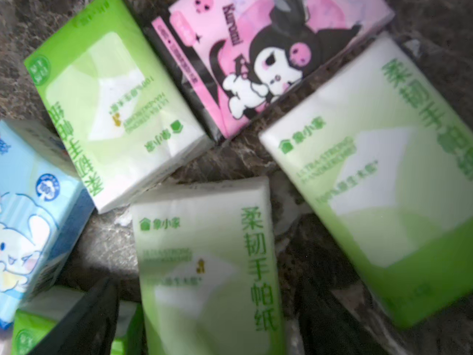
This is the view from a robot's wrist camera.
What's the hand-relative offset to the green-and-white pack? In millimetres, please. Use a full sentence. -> The move that takes the tool tip to the green-and-white pack, in its own frame, is 0 mm to the right, 16 mm up and 0 mm forward.
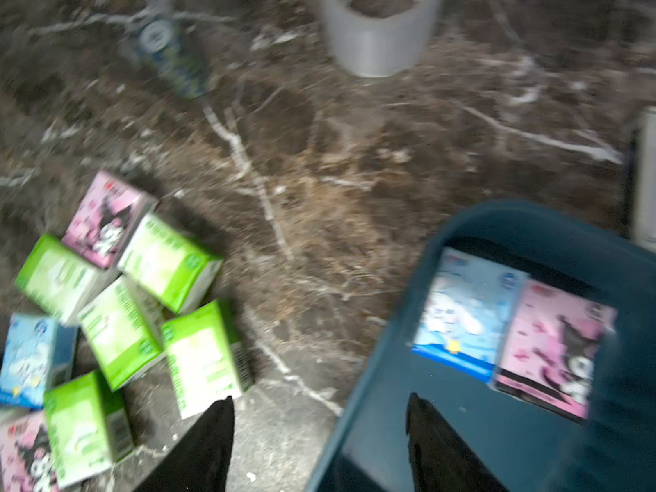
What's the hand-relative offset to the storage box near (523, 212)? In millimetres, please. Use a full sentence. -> The move that takes the tool tip to the storage box near (523, 212), in its own frame, is 116 mm to the right, 37 mm up and 88 mm forward.
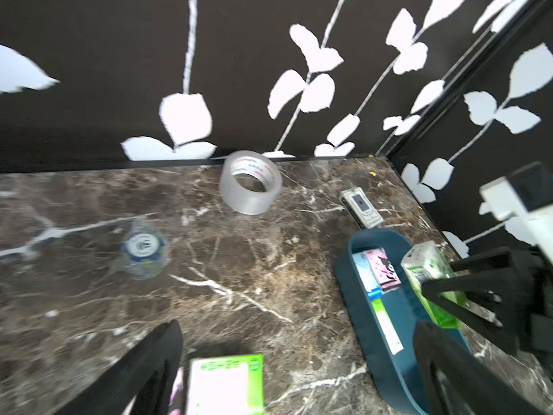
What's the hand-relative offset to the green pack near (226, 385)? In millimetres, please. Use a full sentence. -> The move that takes the tool tip to the green pack near (226, 385), in its own frame, is 76 mm to the left, 174 mm down and 69 mm forward.
